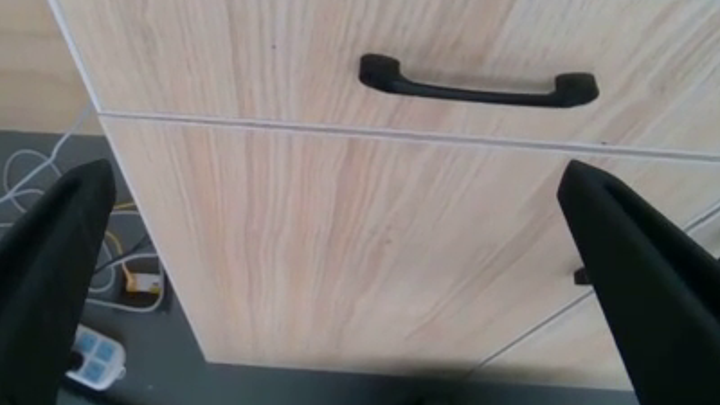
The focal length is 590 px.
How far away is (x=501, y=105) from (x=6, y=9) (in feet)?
2.689

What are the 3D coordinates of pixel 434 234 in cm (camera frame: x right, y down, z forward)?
(6.0, 2.6, 50.0)

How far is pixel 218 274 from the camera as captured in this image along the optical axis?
58.3cm

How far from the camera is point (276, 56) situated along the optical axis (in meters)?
0.302

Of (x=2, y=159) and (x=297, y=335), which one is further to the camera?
(x=2, y=159)

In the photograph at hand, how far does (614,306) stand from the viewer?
117mm

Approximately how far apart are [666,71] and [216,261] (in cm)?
39.2

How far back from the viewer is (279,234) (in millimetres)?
500

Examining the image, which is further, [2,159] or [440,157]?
[2,159]

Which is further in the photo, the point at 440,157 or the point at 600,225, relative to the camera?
the point at 440,157

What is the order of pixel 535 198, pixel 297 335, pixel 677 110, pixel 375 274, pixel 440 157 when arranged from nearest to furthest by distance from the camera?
1. pixel 677 110
2. pixel 440 157
3. pixel 535 198
4. pixel 375 274
5. pixel 297 335

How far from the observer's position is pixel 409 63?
12.26 inches

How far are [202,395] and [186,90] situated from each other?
2.463ft

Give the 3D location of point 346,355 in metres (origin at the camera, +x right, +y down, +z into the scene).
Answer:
(-0.022, 0.225, 0.882)

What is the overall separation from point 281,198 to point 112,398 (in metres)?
0.673

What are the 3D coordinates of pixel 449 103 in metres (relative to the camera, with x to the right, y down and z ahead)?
(0.049, -0.056, 0.342)

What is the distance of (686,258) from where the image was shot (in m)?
0.105

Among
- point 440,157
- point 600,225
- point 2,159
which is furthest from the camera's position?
point 2,159

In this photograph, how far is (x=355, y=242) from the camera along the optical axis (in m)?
0.512

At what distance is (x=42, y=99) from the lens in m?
1.005

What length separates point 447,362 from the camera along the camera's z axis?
3.011 feet

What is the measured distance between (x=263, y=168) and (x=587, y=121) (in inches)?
7.94

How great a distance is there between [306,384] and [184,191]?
2.084 feet
